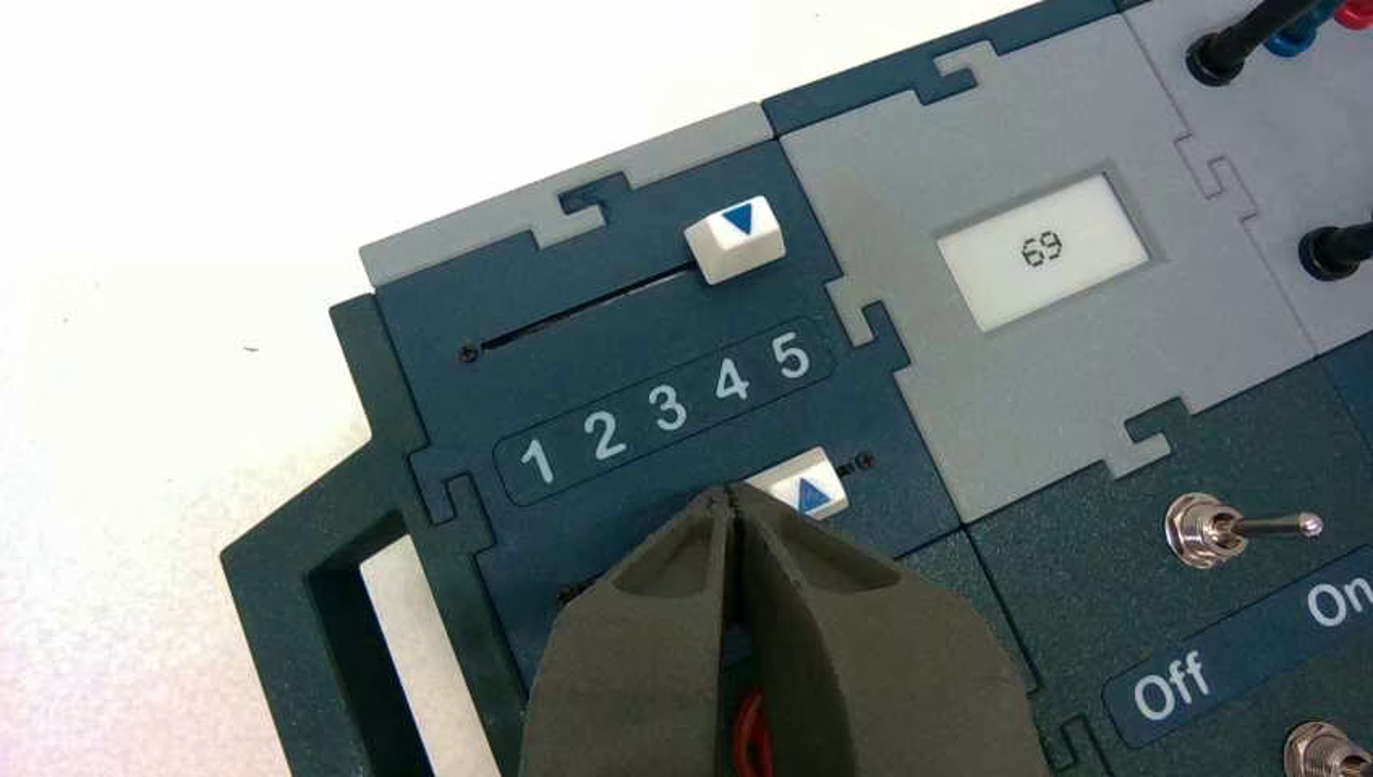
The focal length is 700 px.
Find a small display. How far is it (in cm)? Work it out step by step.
Position in the image: (1061, 243)
Endpoints: (1023, 204), (1063, 297)
Span in pixels = sqrt((1063 - 1023)**2 + (297 - 204)**2) = 101 px
Physical span ~ 2.4 cm
Depth = focal length * physical span / span in pixels = 700 * 2.4 / 101 = 16.6 cm
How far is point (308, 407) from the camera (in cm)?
23.3
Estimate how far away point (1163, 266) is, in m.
0.169
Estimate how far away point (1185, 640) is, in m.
0.153
